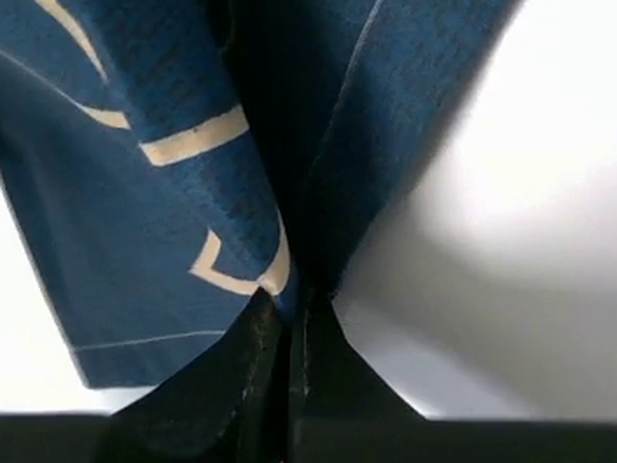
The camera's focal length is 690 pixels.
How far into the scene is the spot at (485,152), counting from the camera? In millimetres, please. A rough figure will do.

109

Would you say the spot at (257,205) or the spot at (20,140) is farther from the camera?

spot at (20,140)

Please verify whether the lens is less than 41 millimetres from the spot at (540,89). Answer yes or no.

no

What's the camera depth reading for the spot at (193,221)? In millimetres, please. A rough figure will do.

167

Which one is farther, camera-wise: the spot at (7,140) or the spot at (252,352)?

spot at (7,140)

